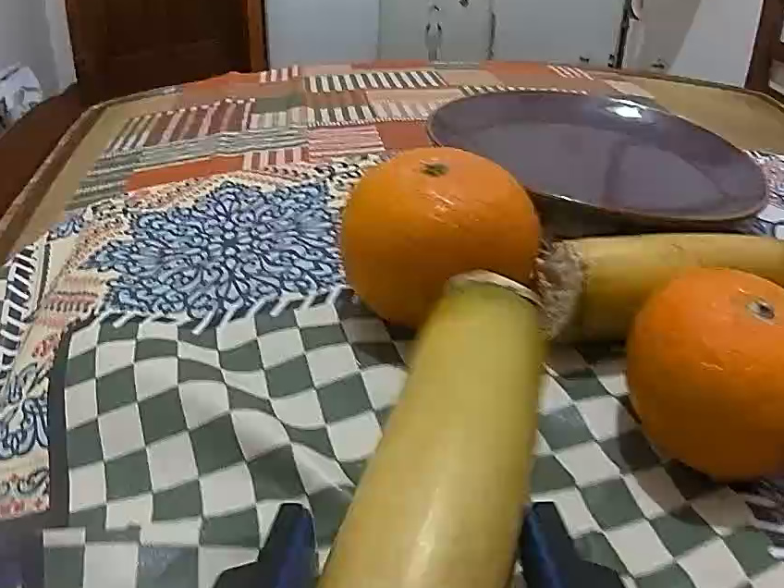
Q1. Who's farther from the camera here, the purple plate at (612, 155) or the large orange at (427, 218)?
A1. purple plate

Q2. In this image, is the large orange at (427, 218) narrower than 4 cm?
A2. no

